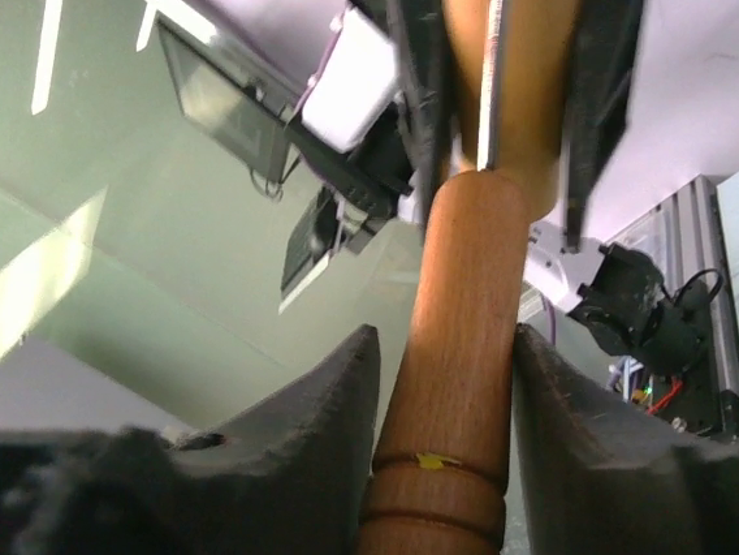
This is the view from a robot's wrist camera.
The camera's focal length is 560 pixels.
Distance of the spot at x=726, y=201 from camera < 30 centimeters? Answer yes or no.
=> no
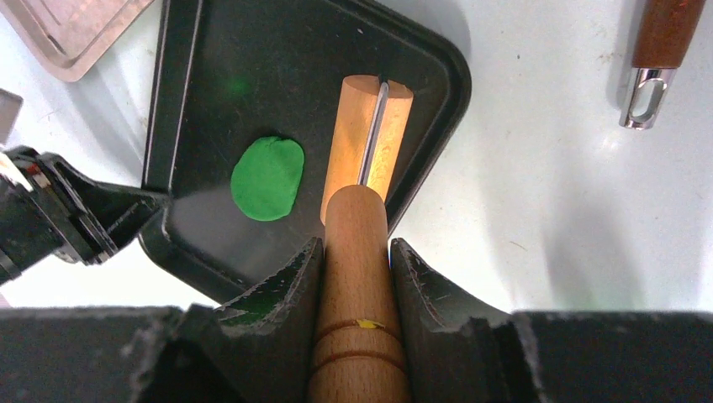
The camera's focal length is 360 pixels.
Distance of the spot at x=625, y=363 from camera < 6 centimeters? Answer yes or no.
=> yes
